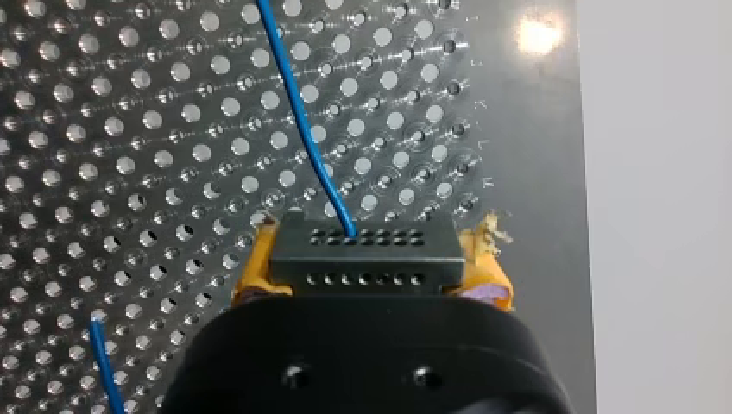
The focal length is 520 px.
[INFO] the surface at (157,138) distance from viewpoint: 265 mm
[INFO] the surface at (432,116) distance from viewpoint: 261 mm
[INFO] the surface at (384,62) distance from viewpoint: 254 mm
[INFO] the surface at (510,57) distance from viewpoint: 253 mm
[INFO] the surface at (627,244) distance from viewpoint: 290 mm
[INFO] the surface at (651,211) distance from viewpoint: 286 mm
